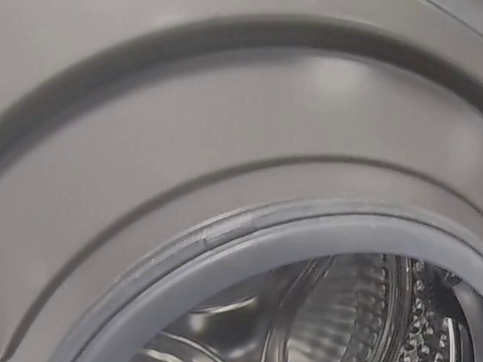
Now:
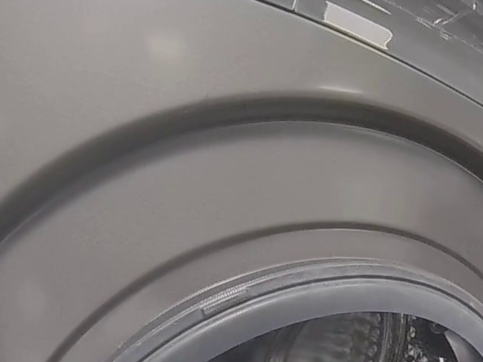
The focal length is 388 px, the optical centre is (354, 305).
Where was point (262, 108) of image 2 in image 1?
[273, 32]
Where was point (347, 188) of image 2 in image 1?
[359, 121]
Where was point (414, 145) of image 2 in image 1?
[428, 82]
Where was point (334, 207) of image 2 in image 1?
[345, 140]
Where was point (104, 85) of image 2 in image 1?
[111, 2]
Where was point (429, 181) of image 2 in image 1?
[443, 121]
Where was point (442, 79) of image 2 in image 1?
[456, 17]
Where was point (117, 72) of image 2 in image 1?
out of view
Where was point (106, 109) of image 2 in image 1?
[112, 26]
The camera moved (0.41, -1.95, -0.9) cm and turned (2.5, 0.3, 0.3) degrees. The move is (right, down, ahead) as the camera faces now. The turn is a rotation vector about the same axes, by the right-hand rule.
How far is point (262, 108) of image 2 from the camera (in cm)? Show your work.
Match in image 1: (273, 32)
Lens distortion: too large to triangulate
Depth ≈ 13.4 cm
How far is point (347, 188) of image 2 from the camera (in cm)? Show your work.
Match in image 1: (359, 121)
Lens distortion: too large to triangulate
Depth ≈ 16.7 cm
